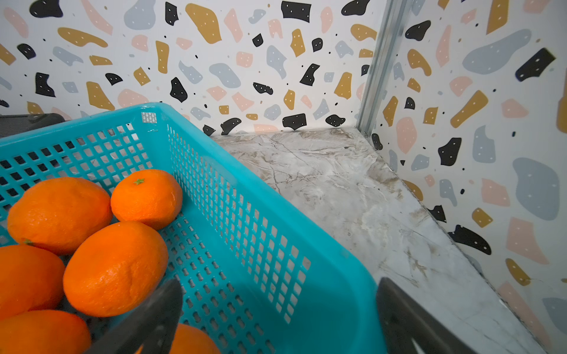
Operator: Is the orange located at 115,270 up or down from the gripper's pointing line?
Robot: down
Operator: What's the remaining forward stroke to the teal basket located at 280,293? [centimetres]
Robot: 4.2 cm
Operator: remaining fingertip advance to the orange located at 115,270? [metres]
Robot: 0.040 m
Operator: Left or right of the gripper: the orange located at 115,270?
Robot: left
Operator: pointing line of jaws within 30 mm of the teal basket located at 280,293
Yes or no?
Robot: no
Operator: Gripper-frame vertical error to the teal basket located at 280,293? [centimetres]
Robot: down 6.3 cm
